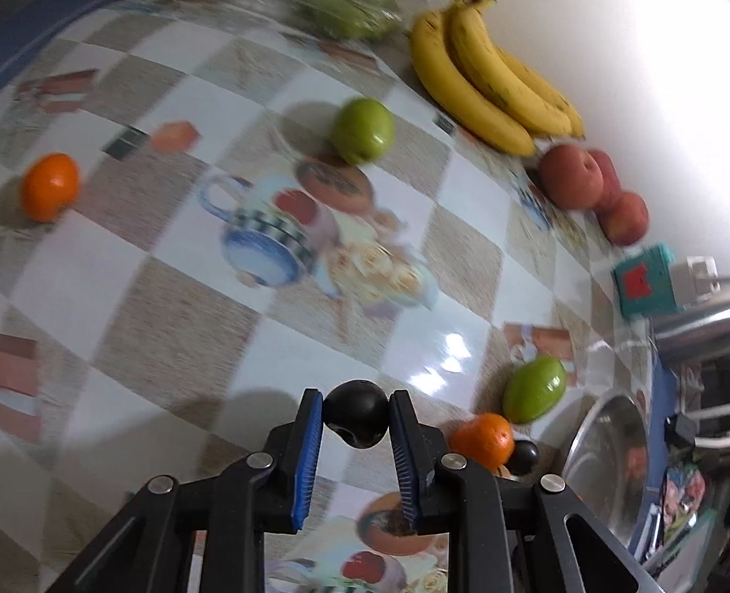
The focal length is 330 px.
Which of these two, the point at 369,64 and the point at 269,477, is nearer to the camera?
the point at 269,477

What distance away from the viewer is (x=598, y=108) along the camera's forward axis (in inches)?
11.58

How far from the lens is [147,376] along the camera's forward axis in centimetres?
12.2

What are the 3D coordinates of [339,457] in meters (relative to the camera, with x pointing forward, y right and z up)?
(0.149, -0.012, -0.079)

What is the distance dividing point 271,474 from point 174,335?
0.313ft

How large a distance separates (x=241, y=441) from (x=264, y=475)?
3.03 inches

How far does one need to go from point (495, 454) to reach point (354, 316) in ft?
0.348

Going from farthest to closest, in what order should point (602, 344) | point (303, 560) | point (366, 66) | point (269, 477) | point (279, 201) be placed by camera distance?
point (602, 344), point (366, 66), point (279, 201), point (303, 560), point (269, 477)

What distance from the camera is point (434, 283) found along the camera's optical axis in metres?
0.201

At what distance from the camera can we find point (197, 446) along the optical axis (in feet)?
0.404

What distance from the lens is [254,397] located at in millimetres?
141

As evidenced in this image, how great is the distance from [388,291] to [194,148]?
5.65 inches

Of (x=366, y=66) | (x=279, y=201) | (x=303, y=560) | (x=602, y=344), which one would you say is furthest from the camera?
(x=602, y=344)

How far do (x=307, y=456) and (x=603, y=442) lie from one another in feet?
1.071

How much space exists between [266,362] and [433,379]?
0.310 ft

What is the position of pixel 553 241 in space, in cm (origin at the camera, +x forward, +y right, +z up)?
(27.7, 18.1, 5.5)

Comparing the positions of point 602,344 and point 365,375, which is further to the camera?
point 602,344

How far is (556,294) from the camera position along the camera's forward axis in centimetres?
25.6

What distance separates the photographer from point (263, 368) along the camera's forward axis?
0.147 meters

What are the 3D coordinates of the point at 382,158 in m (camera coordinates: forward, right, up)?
(0.214, 0.013, 0.095)

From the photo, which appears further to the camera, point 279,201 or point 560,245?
point 560,245

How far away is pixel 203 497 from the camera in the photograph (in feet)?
0.197

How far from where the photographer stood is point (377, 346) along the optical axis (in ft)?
0.572
